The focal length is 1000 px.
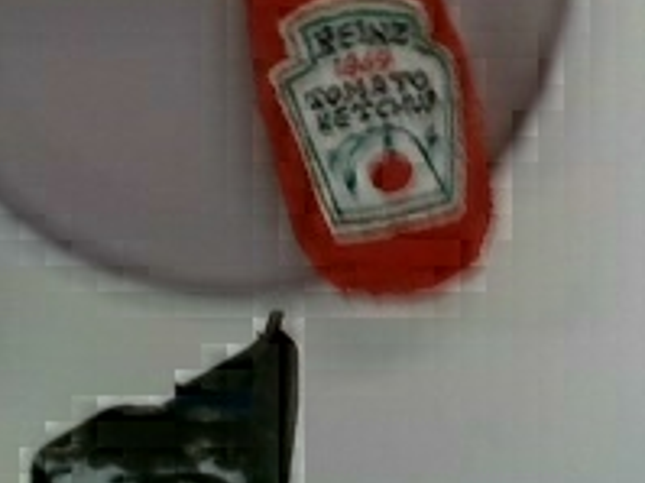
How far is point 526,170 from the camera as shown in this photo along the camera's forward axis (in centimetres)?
36.0

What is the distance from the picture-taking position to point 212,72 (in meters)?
0.354

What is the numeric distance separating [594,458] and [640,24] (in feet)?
0.519

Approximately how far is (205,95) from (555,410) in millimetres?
167

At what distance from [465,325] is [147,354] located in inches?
4.51

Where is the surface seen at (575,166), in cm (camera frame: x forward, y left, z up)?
(36.0, -9.2, 2.7)

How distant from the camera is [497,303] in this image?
1.172 feet

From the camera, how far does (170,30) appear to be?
354mm

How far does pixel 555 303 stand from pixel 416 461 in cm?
7.5

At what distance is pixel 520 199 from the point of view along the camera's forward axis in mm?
360

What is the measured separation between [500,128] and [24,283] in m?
0.182

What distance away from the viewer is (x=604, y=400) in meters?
0.356

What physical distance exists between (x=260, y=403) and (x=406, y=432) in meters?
0.235

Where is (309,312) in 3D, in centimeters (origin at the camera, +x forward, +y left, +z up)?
(36.0, 0.5, -2.6)

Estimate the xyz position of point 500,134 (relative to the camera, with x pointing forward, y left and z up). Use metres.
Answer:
(0.360, -0.065, 0.039)

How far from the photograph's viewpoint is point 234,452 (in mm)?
114

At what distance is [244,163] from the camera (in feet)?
1.160

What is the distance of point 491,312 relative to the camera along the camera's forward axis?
357mm
